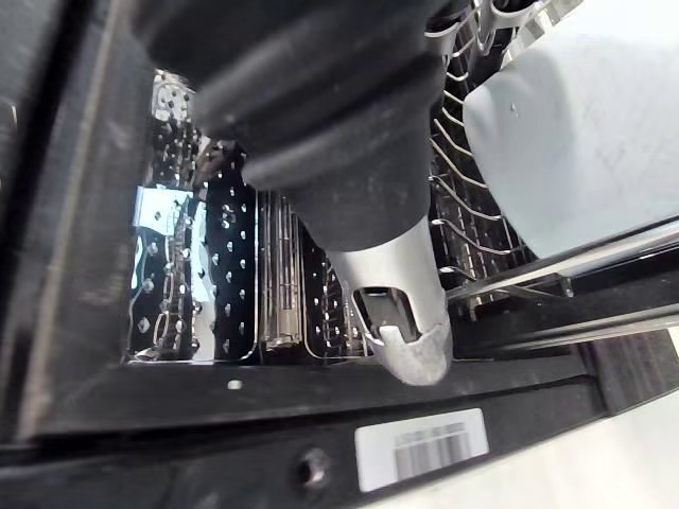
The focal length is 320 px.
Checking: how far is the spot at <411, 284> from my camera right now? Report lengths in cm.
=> 6.9 centimetres
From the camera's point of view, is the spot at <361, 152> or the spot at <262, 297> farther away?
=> The spot at <262, 297>
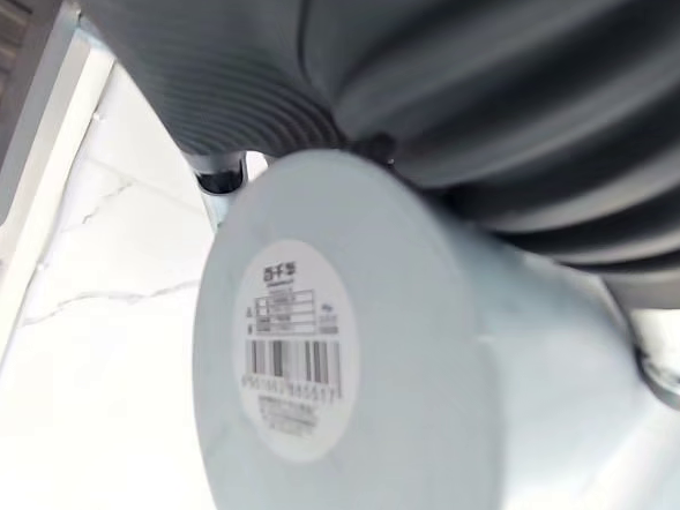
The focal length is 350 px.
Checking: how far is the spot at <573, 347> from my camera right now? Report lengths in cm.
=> 6.1 centimetres
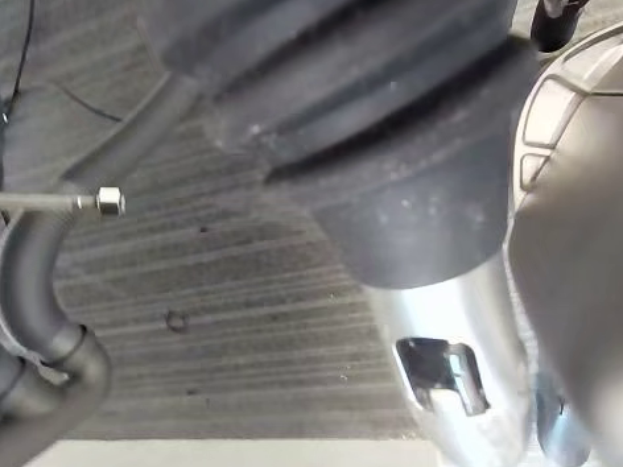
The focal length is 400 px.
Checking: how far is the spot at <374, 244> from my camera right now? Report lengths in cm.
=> 7.4 centimetres
